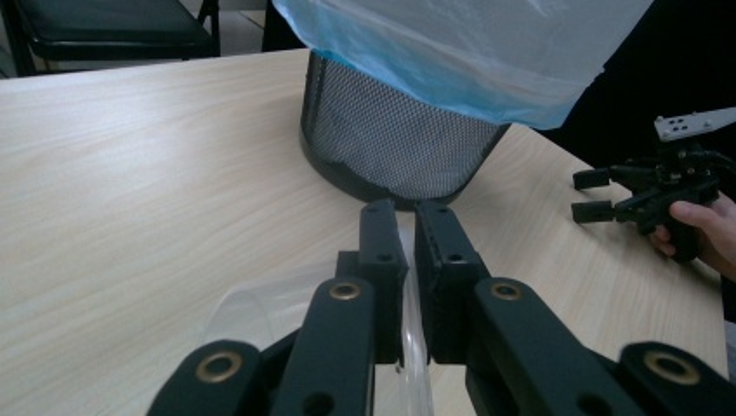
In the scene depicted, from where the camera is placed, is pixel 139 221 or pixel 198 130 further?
pixel 198 130

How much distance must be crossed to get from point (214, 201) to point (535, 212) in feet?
1.082

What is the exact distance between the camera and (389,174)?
0.327 m

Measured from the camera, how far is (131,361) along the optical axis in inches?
7.62

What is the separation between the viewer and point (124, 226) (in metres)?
0.249

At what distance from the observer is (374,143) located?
1.020ft

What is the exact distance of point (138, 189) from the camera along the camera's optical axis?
274 millimetres

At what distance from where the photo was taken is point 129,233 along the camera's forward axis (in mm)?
247

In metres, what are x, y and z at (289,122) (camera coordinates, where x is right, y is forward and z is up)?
(-0.084, 0.397, 0.091)

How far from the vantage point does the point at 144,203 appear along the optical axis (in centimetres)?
26.7

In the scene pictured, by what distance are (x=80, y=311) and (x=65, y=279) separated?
2.4 centimetres

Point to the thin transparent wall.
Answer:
(408, 295)

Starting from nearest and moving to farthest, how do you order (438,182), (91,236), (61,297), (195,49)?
(61,297)
(91,236)
(438,182)
(195,49)

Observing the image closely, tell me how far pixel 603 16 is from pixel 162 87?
37.6cm

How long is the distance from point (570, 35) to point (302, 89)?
1.021ft

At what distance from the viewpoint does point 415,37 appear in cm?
22.3

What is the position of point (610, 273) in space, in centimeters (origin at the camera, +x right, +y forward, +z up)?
(24.4, 37.7, -6.5)

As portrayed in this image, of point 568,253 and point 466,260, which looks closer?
point 466,260
